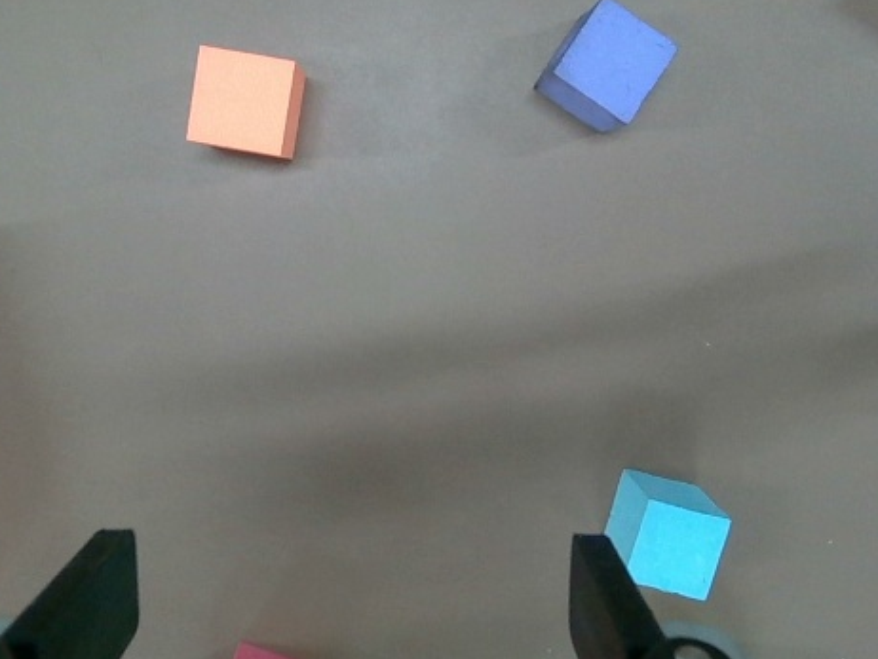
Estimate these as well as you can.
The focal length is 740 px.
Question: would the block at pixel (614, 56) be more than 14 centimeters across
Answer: no

